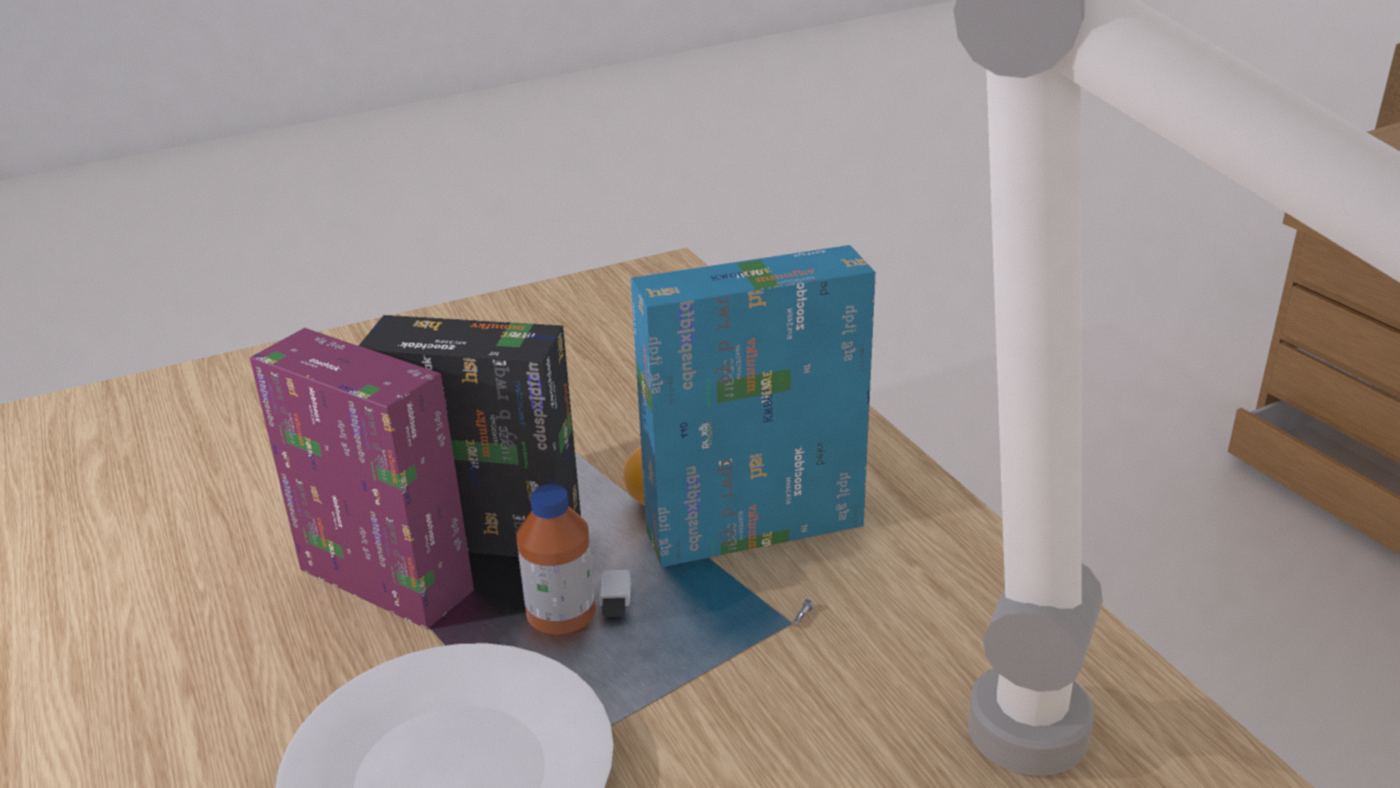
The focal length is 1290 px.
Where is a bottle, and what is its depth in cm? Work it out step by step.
Location: (556, 564)
Opposite edges: (520, 562), (590, 555)
Apparent span = √((590 − 520)² + (562 − 555)²) = 70 px
Physical span ≈ 5.8 cm
Depth = focal length × physical span ÷ apparent span = 1290 × 5.8 ÷ 70 = 106.9 cm
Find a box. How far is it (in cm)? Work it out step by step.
Location: (753, 400)
Opposite edges: (639, 413), (869, 398)
Apparent span = √((869 − 639)² + (413 − 398)²) = 230 px
Physical span ≈ 20.4 cm
Depth = focal length × physical span ÷ apparent span = 1290 × 20.4 ÷ 230 = 114.4 cm
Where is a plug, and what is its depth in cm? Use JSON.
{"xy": [614, 592], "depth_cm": 112.3}
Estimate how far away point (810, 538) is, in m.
1.20
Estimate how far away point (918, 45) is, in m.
4.76
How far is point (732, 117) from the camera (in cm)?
414.5
